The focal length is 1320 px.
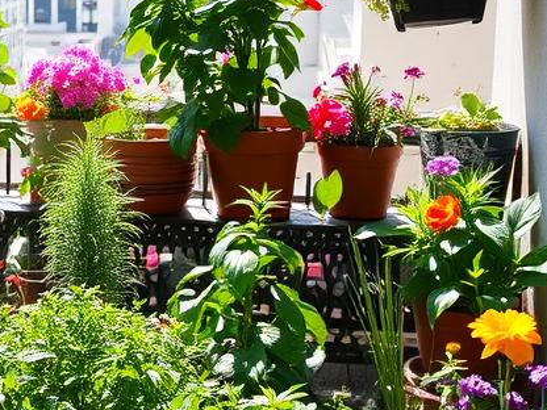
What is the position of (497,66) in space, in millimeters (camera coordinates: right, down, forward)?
(678, -430, 4247)

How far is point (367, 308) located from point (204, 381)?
683 millimetres

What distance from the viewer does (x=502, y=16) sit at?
4150mm

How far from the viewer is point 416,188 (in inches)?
128

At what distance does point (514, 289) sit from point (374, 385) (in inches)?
29.9

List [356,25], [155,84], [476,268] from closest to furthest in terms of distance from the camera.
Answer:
1. [476,268]
2. [155,84]
3. [356,25]

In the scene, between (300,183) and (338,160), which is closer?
(338,160)

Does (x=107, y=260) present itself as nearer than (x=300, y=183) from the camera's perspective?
Yes

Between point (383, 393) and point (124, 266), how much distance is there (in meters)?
0.67

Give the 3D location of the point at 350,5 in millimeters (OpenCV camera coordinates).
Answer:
(469, -1251, 8457)

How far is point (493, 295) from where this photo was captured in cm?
294

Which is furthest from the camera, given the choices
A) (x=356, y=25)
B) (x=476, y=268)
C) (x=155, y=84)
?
(x=356, y=25)

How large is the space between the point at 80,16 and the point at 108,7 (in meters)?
2.09

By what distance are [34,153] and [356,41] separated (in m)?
3.19

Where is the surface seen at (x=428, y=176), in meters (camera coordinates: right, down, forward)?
(0.36, -0.07, 3.22)

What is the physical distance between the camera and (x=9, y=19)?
3404 millimetres

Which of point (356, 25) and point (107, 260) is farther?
point (356, 25)

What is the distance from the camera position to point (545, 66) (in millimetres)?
3371

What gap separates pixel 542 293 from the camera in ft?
10.6

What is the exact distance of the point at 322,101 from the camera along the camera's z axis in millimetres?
3503

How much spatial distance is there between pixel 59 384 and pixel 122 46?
139 centimetres

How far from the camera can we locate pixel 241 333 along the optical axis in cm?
268

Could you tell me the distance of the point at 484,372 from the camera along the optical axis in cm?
313
